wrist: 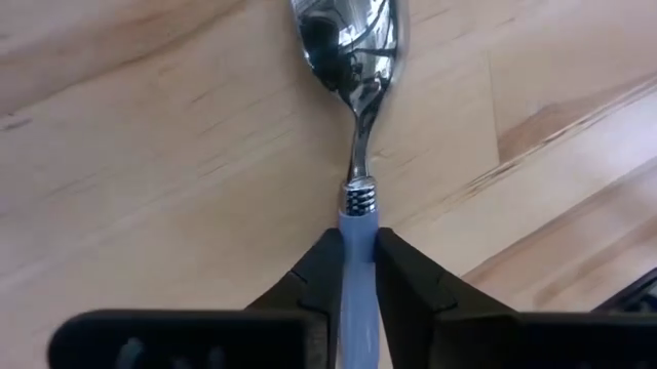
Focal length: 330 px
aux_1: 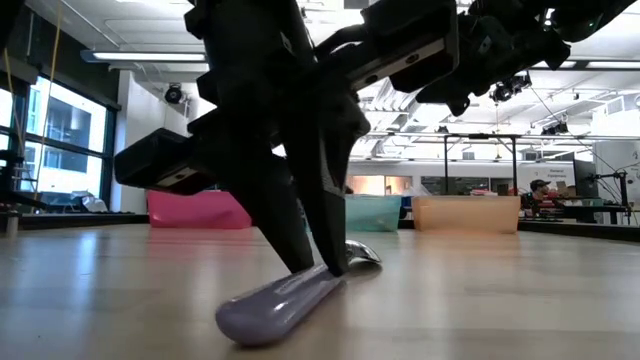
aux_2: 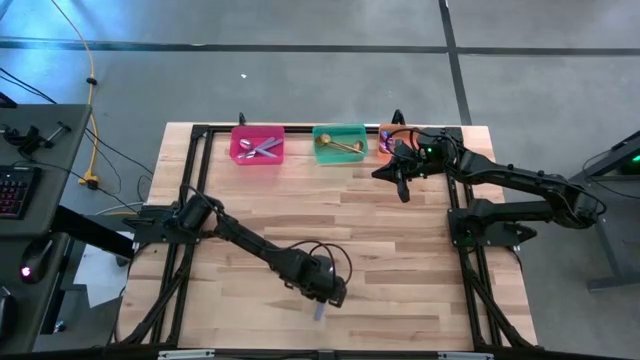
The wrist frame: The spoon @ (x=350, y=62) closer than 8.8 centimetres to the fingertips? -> Yes
